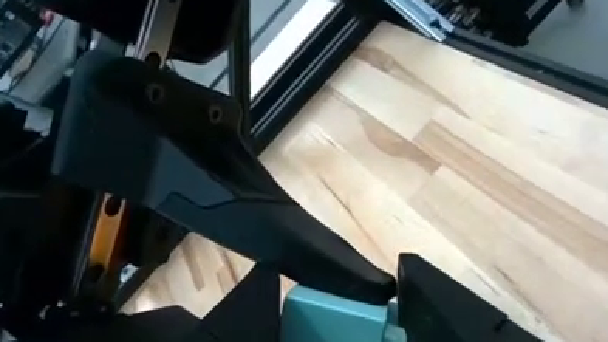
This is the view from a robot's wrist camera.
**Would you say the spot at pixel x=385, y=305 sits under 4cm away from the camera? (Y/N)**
N

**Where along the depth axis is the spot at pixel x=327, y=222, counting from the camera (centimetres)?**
roughly 47.1cm

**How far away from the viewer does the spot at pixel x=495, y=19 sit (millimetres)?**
roughly 632mm

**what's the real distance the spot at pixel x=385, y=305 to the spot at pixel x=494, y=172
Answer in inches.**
roughly 12.6in

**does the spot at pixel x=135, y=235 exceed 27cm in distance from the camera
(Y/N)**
N

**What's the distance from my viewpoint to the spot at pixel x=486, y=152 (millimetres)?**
roughly 401mm

